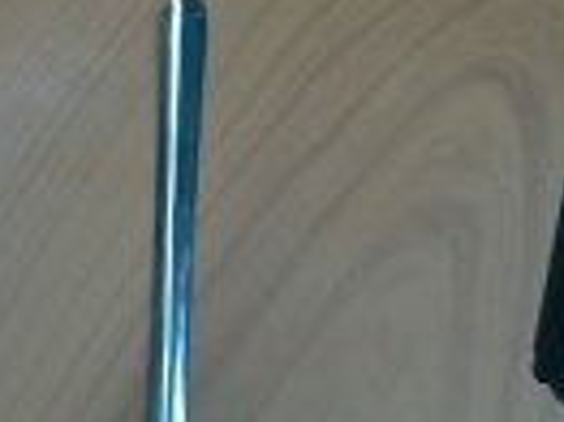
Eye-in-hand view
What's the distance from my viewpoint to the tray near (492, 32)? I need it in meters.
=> 0.252 meters.
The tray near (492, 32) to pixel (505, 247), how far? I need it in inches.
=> 2.5 inches.
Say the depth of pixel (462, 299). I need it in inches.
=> 8.1 inches.
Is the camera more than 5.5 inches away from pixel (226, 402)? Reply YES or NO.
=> YES.
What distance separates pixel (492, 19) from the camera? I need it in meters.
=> 0.255 meters.
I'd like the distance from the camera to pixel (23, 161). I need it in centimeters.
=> 19.8 centimeters.
